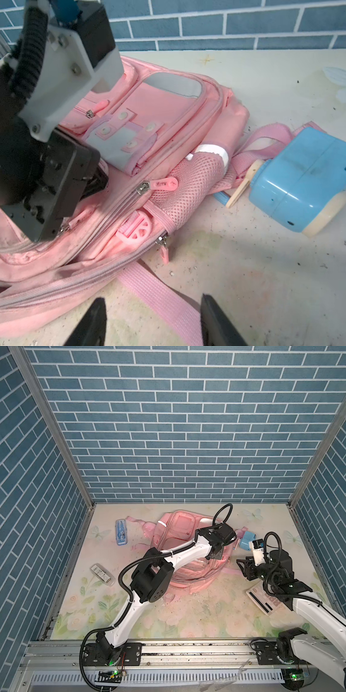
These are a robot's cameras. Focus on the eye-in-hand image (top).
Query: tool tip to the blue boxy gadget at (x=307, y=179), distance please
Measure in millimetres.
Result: 175 mm.
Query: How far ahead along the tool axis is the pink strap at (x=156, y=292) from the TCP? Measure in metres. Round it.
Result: 0.08 m.
